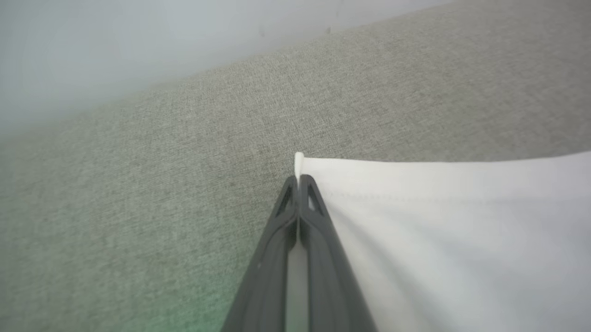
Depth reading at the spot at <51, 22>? 18.3 cm, roughly.
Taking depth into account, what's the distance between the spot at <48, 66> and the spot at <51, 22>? Just about 4.5 cm.
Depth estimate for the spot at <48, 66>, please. 20.6 cm from the camera.
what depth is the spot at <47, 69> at I'd estimate 20.7 cm.
